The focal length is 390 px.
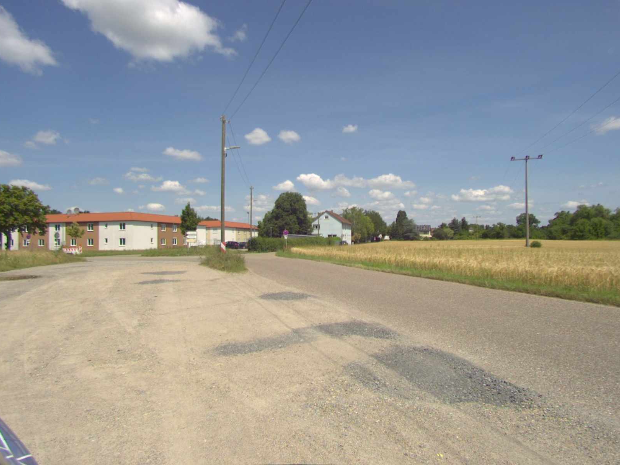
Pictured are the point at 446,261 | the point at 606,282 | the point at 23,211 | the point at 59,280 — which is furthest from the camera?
the point at 23,211

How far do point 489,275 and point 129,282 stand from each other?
41.4 feet

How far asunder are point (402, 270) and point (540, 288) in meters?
6.51

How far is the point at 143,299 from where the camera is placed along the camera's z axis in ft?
32.9

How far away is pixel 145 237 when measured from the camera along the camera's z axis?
7361 centimetres

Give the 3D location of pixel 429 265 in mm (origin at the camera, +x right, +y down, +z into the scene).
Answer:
(4832, 1290, 15766)

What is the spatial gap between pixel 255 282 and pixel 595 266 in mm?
10173

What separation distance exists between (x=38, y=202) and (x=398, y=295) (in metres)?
60.1

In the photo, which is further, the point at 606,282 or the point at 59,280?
the point at 59,280

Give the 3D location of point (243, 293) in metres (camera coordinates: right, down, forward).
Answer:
(-1.88, 1.65, 10.80)

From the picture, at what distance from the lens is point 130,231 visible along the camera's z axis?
230 ft

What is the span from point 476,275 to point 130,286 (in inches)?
467

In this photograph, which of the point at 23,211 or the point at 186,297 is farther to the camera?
the point at 23,211

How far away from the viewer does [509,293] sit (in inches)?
367

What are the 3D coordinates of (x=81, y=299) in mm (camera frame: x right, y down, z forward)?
(-6110, 1752, 10195)

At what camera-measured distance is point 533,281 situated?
11250 mm

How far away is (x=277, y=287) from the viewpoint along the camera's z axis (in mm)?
11563

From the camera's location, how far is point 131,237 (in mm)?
69921

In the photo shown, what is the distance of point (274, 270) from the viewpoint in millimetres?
17724

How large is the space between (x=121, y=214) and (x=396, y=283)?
7434cm

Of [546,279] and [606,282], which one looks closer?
[606,282]

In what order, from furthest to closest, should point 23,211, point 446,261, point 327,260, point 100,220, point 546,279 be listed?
point 100,220 → point 23,211 → point 327,260 → point 446,261 → point 546,279

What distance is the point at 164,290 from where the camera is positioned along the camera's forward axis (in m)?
11.9
